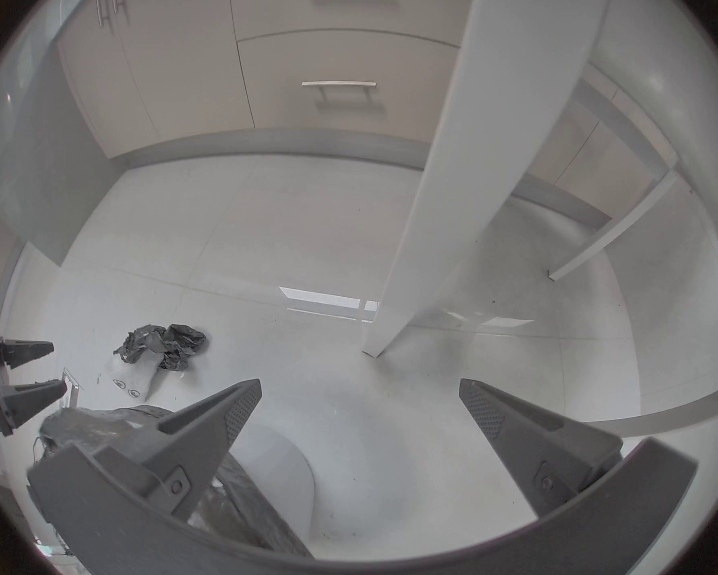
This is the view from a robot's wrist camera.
> Where along the depth axis is the surface at 423,99, counting from the camera, in inches? Roughly is fine.
~13 in
> Where along the depth axis is the surface at 316,121, counting from the camera, in inches? Roughly is fine.
~16 in
> Where along the depth axis is the surface at 502,371, counting from the camera, in inches? Roughly is fine.
~13 in
> Where along the depth axis is the surface at 479,312, counting from the camera, in inches? Roughly is fine.
~14 in
> Where along the depth axis is the surface at 507,274, counting from the camera, in inches? Roughly is fine.
~16 in
> Where along the depth axis is the surface at 195,136, counting from the camera, in inches? Roughly is fine.
~18 in
